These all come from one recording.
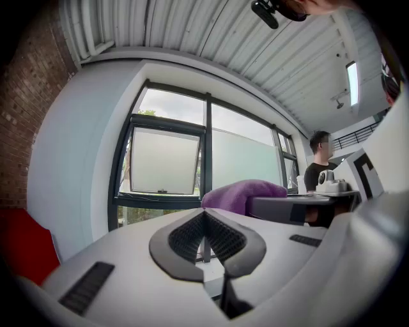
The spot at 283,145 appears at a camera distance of 198.6 cm.
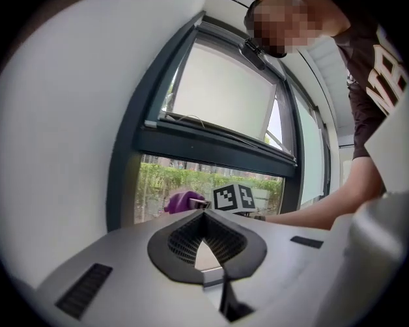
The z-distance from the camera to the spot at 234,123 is 68.6 cm.
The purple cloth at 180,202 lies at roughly 30.7 cm from the camera.
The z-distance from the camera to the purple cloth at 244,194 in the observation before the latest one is 11.5 cm.
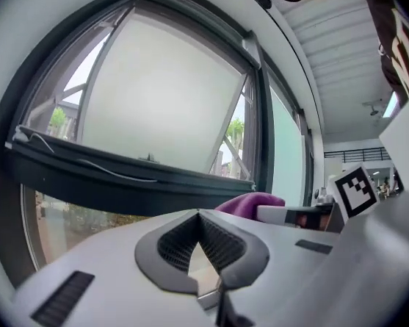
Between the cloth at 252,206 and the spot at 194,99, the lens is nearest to the cloth at 252,206.
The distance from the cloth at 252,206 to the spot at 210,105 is 59.5 cm.
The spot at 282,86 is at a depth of 122.4 cm.
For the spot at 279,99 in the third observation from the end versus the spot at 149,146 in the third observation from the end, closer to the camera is the spot at 149,146 in the third observation from the end.
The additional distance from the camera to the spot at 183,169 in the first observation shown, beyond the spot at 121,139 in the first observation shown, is 44.3 cm.
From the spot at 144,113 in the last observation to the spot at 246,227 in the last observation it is 57.0 cm.
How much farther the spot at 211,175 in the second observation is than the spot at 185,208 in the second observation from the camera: 10.7 cm.
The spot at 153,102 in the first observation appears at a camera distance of 106.4 cm.
